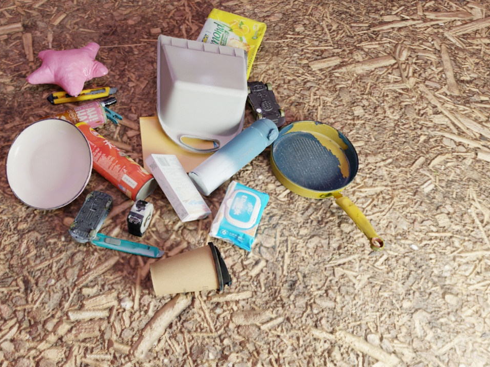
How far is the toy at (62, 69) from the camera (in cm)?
112.8
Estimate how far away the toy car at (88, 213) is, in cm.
94.6
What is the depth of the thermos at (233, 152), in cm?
101.8
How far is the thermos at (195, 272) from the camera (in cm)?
87.7
